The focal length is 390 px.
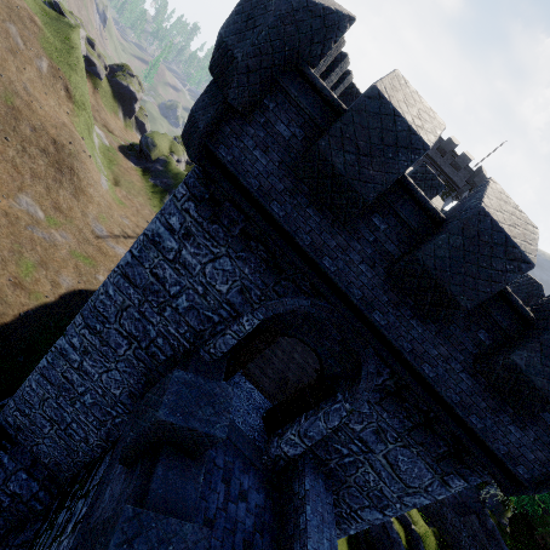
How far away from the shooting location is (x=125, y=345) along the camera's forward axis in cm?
1022

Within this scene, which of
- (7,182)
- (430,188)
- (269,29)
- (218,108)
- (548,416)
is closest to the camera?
(269,29)

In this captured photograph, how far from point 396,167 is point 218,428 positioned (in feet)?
17.9

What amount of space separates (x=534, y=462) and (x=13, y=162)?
98.4 feet

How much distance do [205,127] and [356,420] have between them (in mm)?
7354

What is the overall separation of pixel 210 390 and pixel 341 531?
6389 millimetres

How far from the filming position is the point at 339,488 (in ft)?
32.9

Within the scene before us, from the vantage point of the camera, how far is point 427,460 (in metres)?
9.25

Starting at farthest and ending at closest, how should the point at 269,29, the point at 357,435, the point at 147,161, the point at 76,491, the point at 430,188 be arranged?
the point at 147,161, the point at 430,188, the point at 76,491, the point at 357,435, the point at 269,29

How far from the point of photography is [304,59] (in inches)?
281

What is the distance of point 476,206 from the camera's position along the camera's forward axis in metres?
6.74

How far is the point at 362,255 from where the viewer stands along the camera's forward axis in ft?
25.4

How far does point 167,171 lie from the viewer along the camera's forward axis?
4438 centimetres

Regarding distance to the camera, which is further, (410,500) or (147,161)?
(147,161)

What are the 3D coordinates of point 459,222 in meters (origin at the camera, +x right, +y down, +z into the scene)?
(2.97, -0.82, 6.79)

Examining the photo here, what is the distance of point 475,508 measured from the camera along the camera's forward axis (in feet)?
90.7

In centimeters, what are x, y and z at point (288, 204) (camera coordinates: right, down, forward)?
(23, -134, 777)

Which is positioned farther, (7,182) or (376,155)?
(7,182)

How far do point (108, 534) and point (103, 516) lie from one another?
2.37m

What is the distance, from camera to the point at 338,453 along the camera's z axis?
383 inches

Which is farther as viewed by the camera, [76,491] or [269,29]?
[76,491]

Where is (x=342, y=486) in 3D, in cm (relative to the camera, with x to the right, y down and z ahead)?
(175, 561, 999)

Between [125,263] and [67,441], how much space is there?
279 inches
